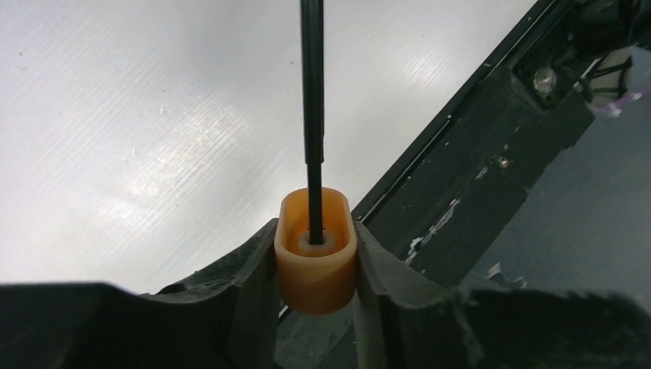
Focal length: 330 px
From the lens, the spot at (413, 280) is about 8.3 cm away.
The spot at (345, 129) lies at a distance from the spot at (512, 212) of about 22.3 cm.
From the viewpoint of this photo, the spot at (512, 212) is 38.9 cm away.
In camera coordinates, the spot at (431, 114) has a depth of 35.9 cm.
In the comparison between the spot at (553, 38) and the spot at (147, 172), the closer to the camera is the spot at (147, 172).
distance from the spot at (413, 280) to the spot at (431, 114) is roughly 30.7 cm
